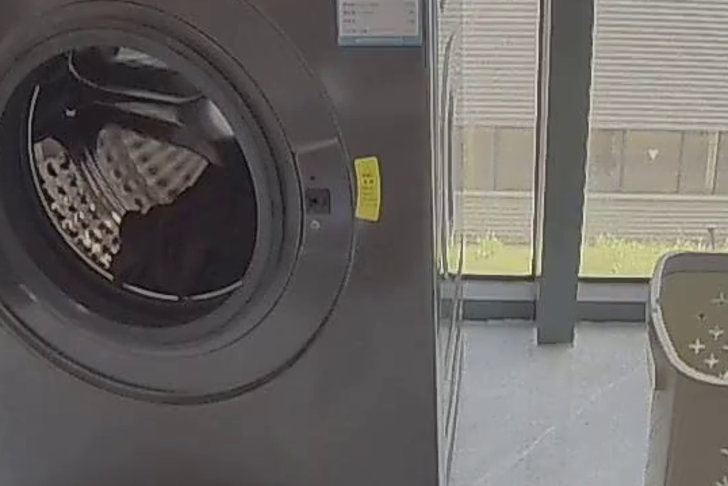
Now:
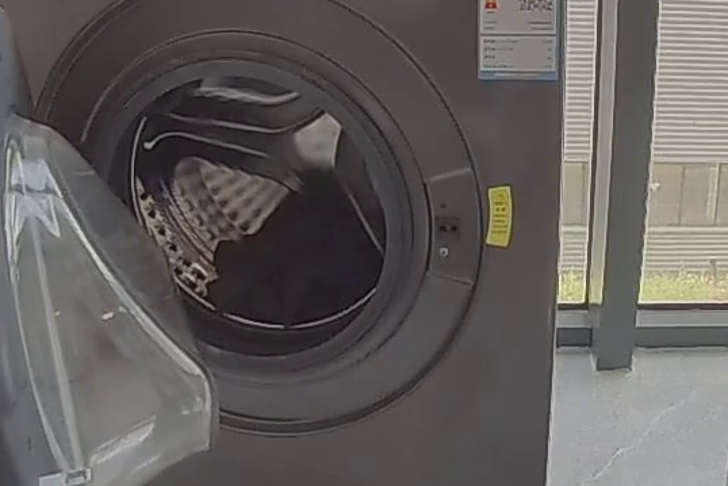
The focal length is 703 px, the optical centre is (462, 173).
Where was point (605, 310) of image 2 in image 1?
[546, 283]
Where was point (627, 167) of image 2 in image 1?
[565, 136]
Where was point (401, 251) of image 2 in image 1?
[274, 223]
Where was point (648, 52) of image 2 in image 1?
[586, 16]
